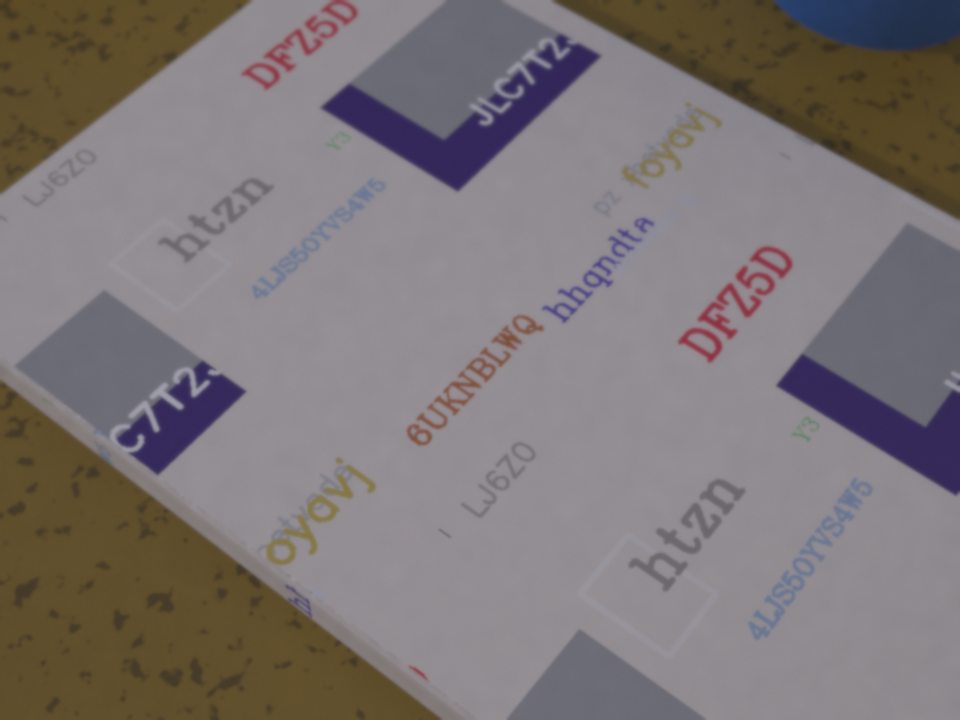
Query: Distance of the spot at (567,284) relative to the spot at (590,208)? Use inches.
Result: 0.9 inches
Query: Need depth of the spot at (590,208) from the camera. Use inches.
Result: 12.6 inches
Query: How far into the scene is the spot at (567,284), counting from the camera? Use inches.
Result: 12.1 inches
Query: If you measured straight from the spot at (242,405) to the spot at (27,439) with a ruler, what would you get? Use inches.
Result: 1.8 inches
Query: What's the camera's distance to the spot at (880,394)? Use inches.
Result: 11.6 inches
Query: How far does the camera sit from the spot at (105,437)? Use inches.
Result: 11.3 inches
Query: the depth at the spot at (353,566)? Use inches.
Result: 10.6 inches
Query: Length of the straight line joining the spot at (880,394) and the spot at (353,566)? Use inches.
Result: 4.4 inches
